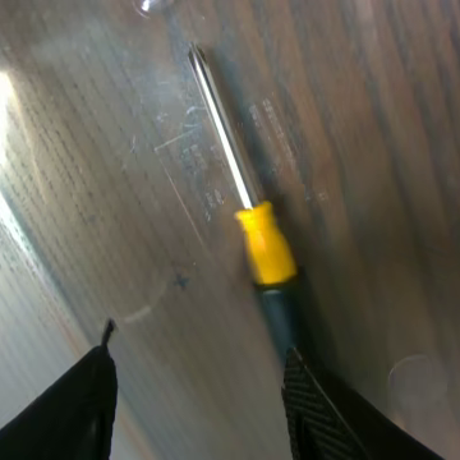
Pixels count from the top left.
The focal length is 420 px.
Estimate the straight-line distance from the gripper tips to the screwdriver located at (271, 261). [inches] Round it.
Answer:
2 inches.
